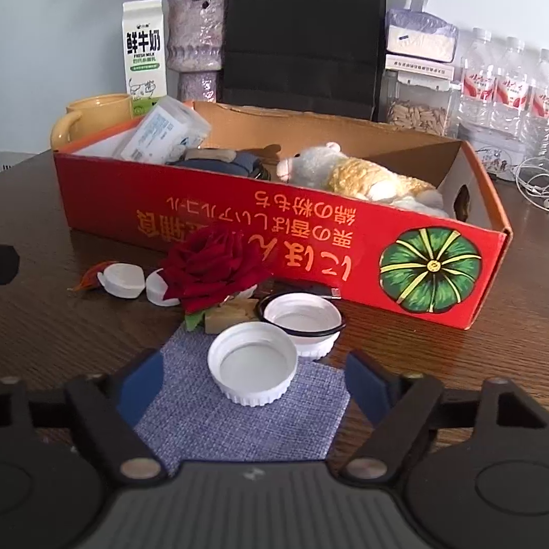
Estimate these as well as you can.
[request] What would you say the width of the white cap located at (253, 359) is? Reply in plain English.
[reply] That'd be about 40 millimeters.
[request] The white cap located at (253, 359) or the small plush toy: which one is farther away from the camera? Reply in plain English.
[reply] The small plush toy is farther.
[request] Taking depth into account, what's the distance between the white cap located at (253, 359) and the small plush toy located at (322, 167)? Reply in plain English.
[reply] Around 165 millimeters, point to point.
